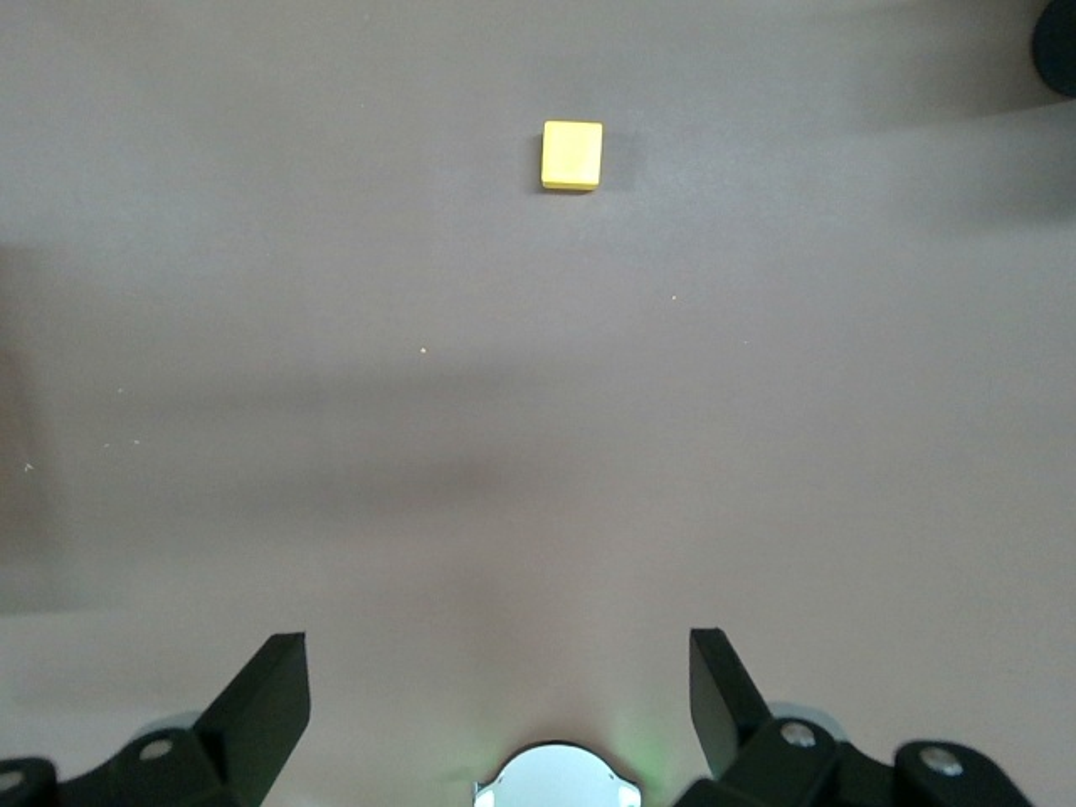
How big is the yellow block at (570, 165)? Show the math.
Real span ≈ 5.6 cm
Edge pixels: (569, 190), (573, 121)
Apparent span = √((573 − 569)² + (190 − 121)²) = 69 px
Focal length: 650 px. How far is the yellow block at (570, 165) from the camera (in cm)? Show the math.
Distance = focal length × real span ÷ apparent span = 650 × 5.6 ÷ 69 = 52.8 cm
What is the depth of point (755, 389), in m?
0.632
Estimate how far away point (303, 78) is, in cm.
58.3
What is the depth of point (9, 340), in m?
0.643
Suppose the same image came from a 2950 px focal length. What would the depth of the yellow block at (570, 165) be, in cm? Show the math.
Distance = focal length × real span ÷ apparent span = 2950 × 5.6 ÷ 69 = 239.4 cm
